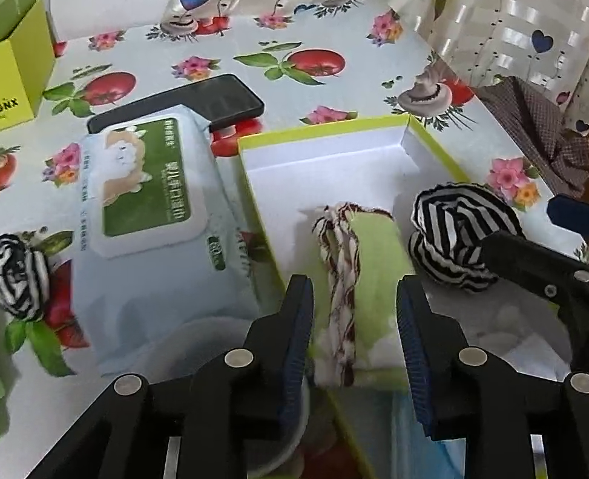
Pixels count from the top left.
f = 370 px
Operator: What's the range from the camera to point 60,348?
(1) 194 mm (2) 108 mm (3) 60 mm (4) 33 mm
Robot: (1)
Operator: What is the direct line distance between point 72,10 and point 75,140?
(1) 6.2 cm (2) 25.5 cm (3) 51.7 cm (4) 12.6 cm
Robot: (2)
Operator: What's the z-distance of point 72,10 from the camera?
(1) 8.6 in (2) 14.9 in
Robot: (2)
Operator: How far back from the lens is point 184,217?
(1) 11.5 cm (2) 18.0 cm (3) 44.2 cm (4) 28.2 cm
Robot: (2)
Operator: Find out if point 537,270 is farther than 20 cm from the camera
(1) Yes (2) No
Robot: (2)
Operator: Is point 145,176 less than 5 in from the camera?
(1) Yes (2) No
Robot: (2)
